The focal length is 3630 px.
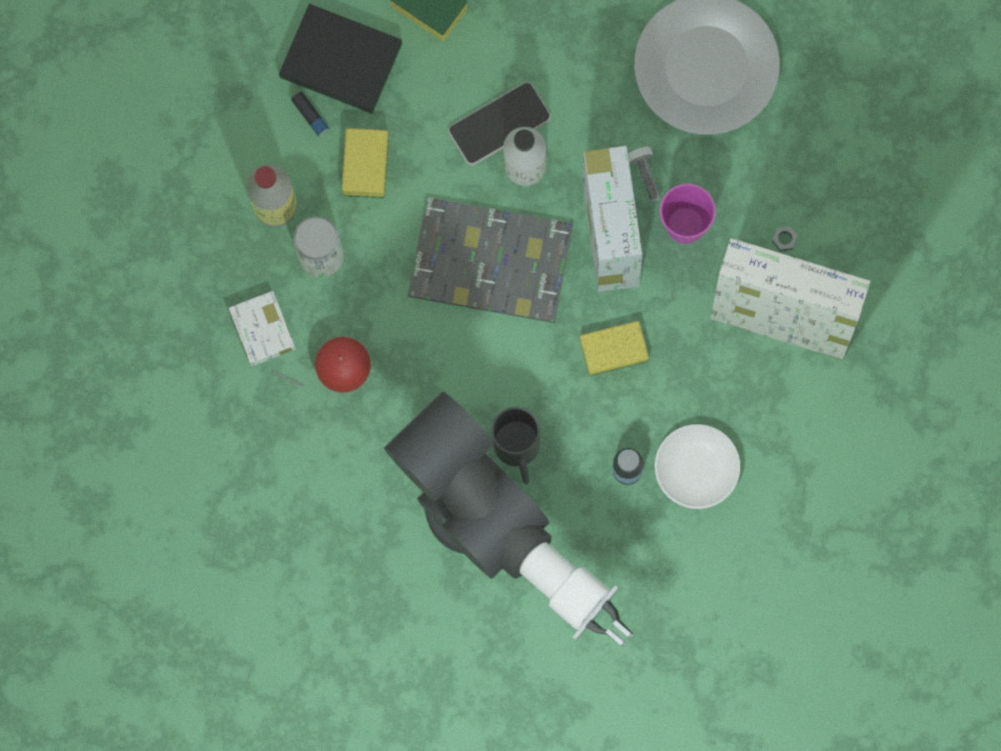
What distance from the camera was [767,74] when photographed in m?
5.357

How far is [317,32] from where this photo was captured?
536.9 cm

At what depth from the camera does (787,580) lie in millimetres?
5232

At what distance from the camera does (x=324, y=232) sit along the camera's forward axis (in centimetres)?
521.3

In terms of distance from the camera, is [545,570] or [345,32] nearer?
[545,570]

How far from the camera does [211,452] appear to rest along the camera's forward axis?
528.2 cm

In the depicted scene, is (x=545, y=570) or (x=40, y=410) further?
(x=40, y=410)

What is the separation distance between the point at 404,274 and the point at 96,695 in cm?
75.9

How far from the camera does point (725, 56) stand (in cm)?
537.2

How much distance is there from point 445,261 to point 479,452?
0.484 meters

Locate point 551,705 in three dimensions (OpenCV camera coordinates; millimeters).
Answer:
(74, 473, 5205)

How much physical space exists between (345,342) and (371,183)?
0.246 m

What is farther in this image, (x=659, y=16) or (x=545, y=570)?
(x=659, y=16)

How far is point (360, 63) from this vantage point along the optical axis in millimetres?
5359

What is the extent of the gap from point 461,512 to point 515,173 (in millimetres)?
595

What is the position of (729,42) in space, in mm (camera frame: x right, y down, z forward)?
(339, -494, 5376)

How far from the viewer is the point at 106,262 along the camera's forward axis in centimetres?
533.6
